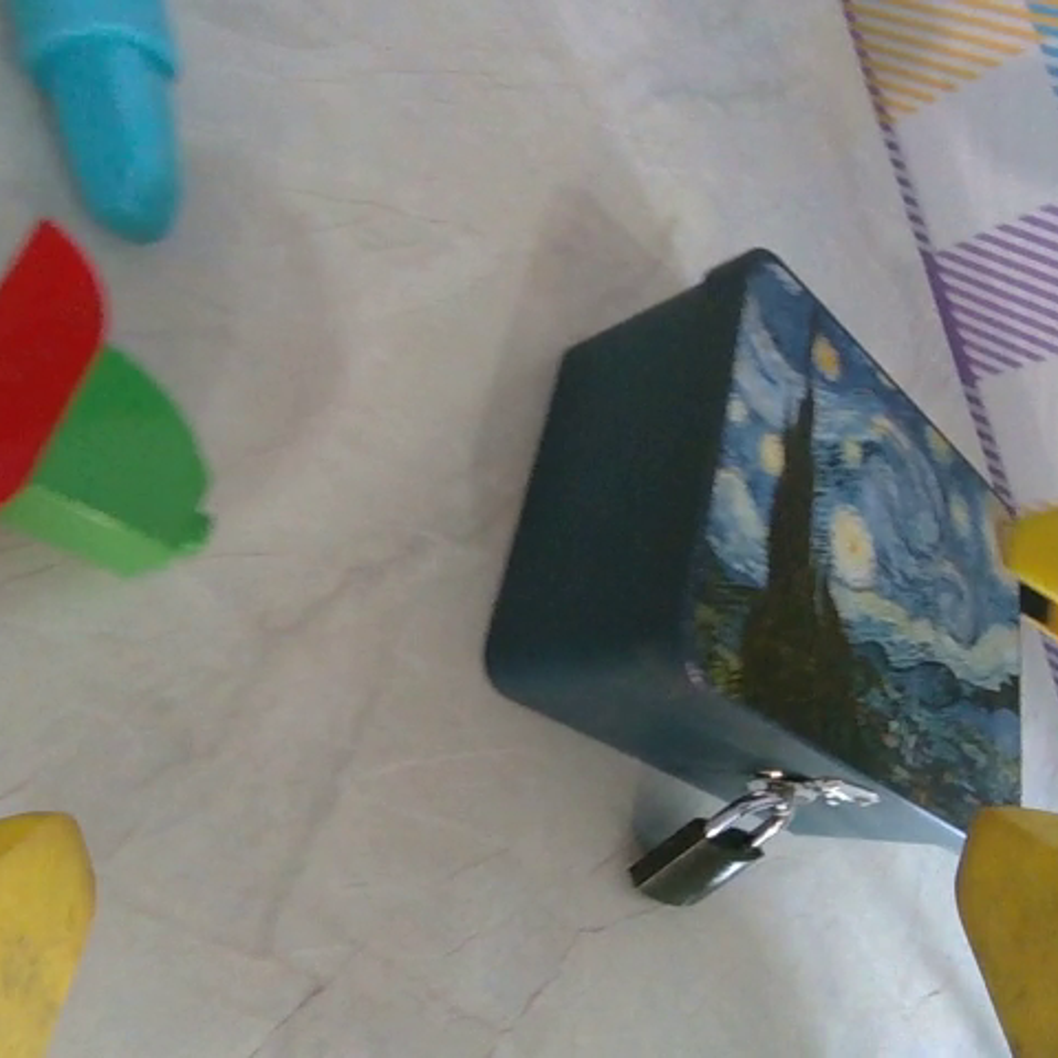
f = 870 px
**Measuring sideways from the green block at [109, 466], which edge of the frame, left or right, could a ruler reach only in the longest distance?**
right

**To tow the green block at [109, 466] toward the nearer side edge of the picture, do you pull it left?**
yes

